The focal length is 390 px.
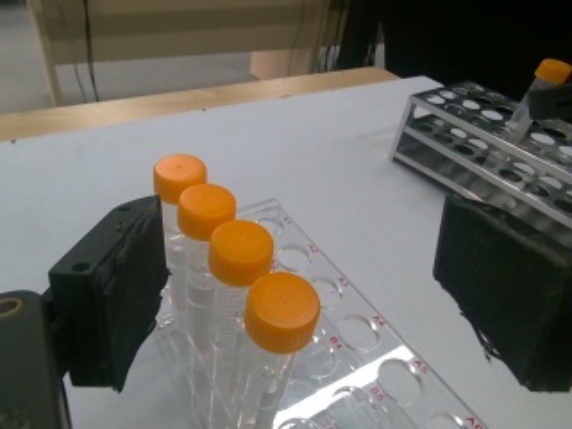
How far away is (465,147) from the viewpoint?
1.233 feet

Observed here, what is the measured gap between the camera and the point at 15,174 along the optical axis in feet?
1.03

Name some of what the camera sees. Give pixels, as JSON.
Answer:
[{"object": "clear rack", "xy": [365, 340]}]

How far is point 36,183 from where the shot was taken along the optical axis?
1.018 feet

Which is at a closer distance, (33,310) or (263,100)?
(33,310)

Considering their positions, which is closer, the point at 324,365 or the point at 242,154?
the point at 324,365

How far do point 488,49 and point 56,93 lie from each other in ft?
4.90

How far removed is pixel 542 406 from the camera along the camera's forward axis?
230 millimetres

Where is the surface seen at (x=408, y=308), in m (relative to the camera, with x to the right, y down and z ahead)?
(0.083, 0.064, 0.271)

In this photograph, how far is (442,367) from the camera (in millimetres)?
240

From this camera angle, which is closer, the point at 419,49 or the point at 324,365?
the point at 324,365

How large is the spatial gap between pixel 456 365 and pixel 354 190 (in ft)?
0.58

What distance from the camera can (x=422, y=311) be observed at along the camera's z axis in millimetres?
271

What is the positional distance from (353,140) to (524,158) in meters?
0.17

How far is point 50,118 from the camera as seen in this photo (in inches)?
16.80

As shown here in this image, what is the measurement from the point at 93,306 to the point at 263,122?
1.329 ft

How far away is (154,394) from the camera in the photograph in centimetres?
19.8

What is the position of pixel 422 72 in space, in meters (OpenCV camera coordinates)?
(0.483, -0.505, 1.408)
